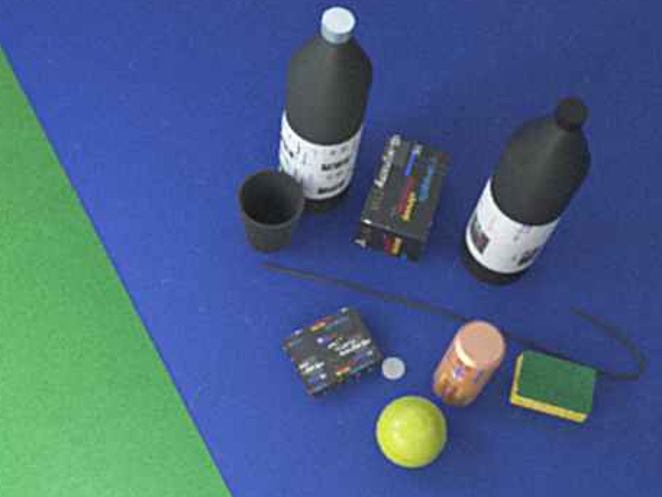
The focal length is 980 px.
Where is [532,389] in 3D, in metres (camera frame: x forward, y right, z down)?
(1.089, 0.226, 0.157)

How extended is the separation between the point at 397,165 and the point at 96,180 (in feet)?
1.184

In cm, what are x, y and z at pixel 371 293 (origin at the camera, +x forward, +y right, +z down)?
(115.3, 4.8, 5.3)

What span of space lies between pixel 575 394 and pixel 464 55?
49.7 cm

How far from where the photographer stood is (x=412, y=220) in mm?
1135

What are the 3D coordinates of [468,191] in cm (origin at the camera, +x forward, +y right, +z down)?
(123.1, 17.4, -7.1)

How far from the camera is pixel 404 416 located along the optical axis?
1.023 meters

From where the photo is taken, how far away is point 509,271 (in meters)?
1.139

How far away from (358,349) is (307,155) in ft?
0.731

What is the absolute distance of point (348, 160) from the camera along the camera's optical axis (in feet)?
3.635

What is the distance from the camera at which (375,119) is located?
1267mm

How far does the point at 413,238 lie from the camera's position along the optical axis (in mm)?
1129

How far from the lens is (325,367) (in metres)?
1.082

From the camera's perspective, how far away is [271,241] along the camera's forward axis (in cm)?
112.4

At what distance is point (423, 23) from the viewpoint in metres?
1.345
